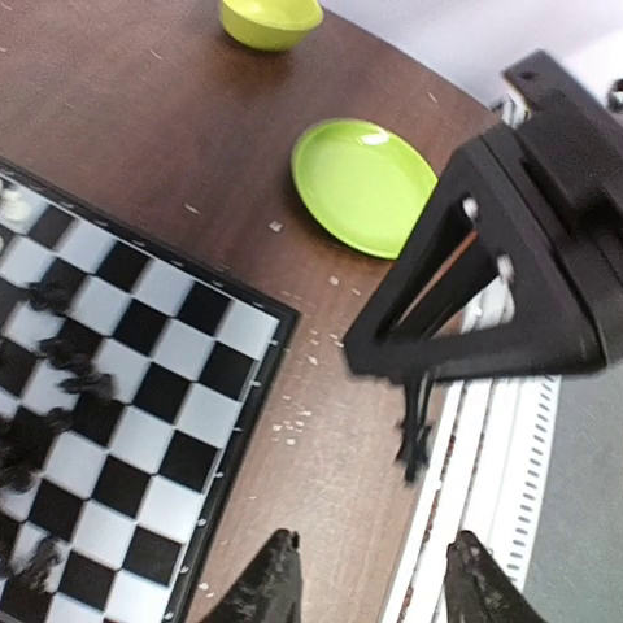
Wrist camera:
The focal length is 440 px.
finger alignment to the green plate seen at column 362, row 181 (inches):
left 0.5 and up 1.8
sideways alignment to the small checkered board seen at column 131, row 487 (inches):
left 5.5
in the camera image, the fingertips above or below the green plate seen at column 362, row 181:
below
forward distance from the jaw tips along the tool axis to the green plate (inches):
13.6
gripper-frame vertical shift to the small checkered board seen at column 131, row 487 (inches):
down 3.5
